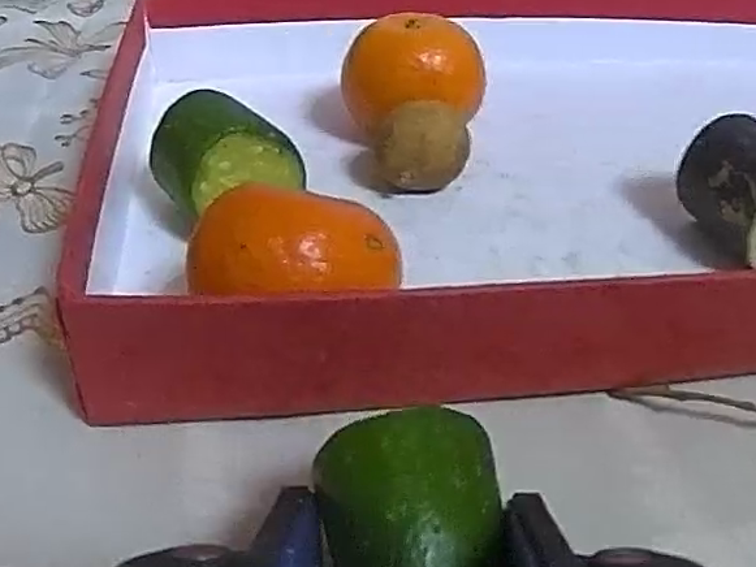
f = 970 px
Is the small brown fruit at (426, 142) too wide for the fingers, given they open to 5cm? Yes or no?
no

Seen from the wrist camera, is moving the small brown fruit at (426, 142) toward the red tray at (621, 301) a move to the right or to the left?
right

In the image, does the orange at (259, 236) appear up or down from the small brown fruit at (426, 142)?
down

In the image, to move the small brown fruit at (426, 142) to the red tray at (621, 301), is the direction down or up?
down

